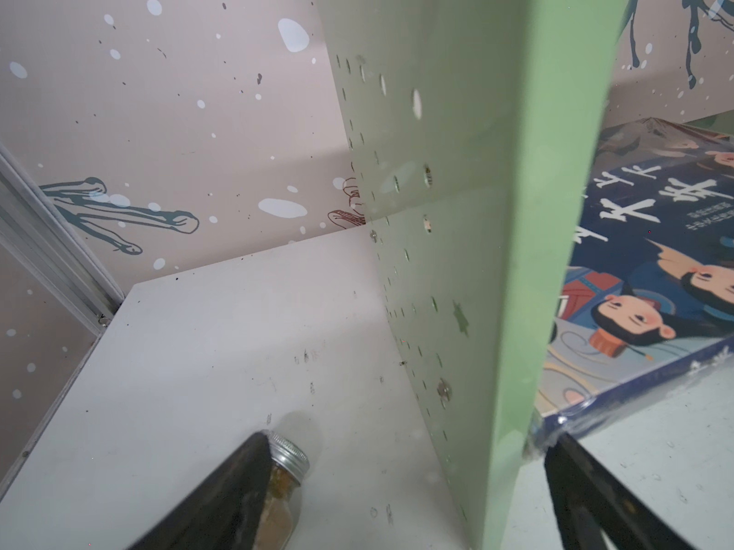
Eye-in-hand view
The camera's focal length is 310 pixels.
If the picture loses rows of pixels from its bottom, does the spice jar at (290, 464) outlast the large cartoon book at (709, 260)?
no
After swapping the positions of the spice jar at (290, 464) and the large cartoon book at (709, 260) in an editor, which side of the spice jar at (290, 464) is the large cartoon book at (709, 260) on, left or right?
left
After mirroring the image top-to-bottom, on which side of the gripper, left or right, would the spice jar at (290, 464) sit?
left
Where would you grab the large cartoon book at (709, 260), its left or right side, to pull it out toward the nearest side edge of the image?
right
